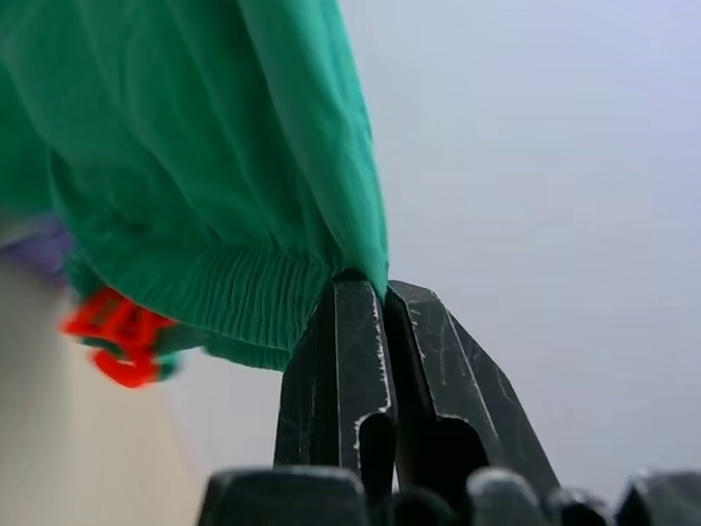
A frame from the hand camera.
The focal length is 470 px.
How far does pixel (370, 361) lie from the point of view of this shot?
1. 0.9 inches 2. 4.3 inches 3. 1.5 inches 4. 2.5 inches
4. 2.5 inches
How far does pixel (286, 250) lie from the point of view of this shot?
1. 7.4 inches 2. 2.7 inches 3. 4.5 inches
3. 4.5 inches
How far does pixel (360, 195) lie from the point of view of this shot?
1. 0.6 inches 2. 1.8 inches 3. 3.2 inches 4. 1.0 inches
3. 3.2 inches
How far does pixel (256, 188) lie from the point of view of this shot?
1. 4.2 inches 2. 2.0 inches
1. 4.2 inches
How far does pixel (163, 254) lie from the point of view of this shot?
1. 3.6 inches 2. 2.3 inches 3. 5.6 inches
3. 5.6 inches
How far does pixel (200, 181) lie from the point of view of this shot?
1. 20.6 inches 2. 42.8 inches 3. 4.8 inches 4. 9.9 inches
3. 4.8 inches
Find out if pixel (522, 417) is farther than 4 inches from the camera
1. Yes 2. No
2. No
